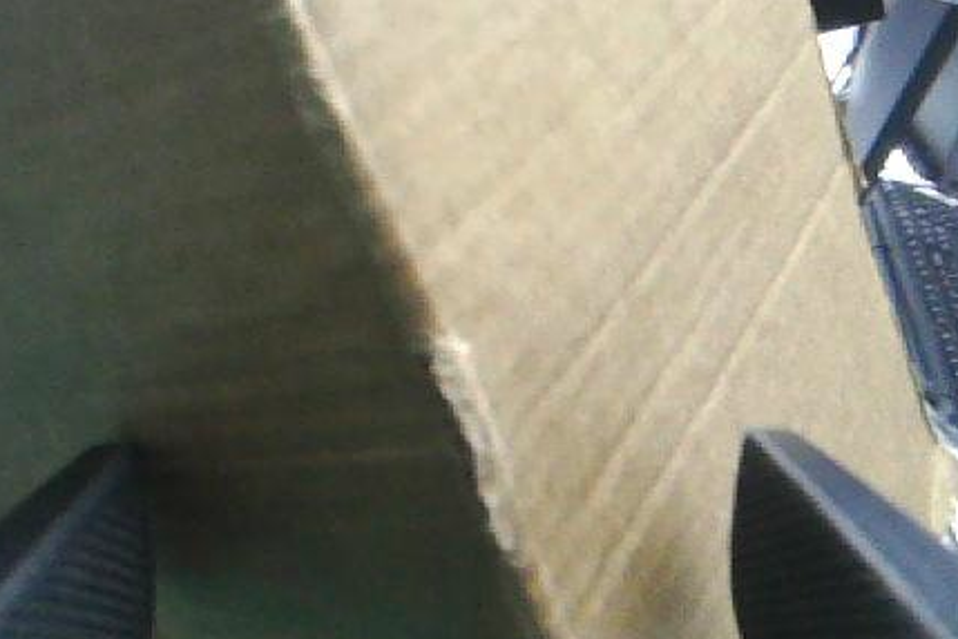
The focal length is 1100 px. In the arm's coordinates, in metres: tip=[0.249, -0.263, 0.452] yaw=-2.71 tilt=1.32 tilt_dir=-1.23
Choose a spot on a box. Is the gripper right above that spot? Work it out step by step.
Box: pixel (331, 126)
Spot straight below the gripper: (447, 516)
Error right in the picture: about -0.025 m
Error up in the picture: about -0.002 m
Picture right, in the arm's axes = (cos(yaw), sin(yaw)) = (cos(-2.71), sin(-2.71)) = (-0.908, -0.418)
Picture up, in the arm's axes = (-sin(yaw), cos(yaw)) = (0.418, -0.908)
Move = error right * picture right + error up * picture up = -0.025 * (-0.908, -0.418) + (-0.002) * (0.418, -0.908) = (0.022, 0.012) m
Target = tip + move = (0.249, -0.263) + (0.022, 0.012) = (0.271, -0.251) m
Length of the move = sqrt(0.022^2 + 0.012^2) = 0.025 m
Lined up (within 0.02 m)? 0.025 >= 0.02, so no
